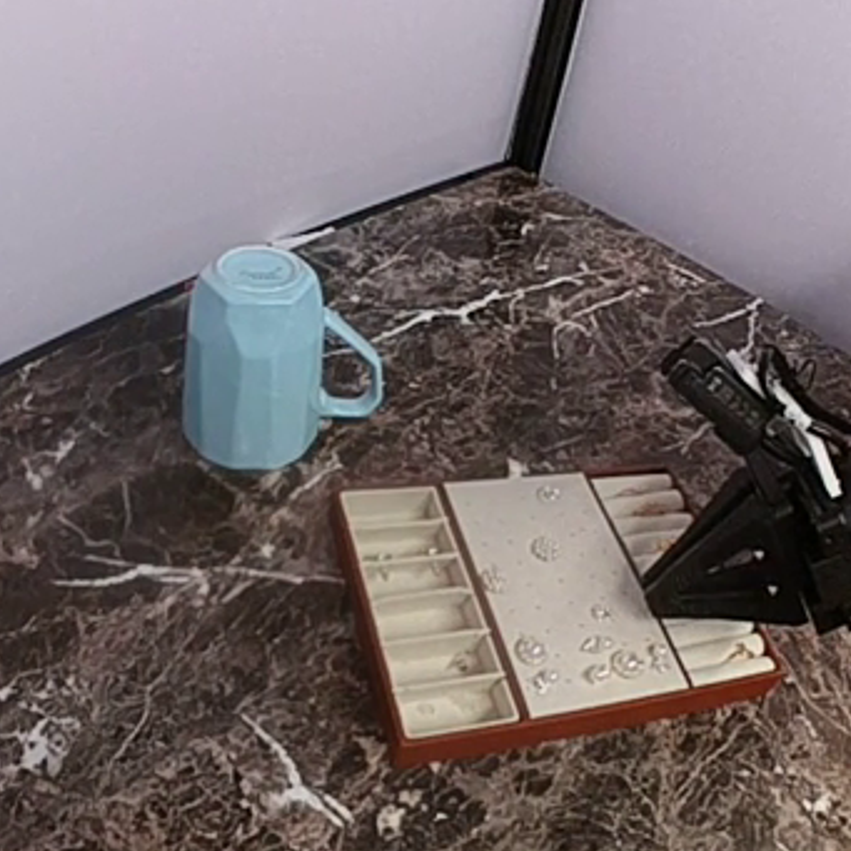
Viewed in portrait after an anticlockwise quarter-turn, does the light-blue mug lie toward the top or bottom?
Bottom
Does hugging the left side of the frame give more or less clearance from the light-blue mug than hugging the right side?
Less
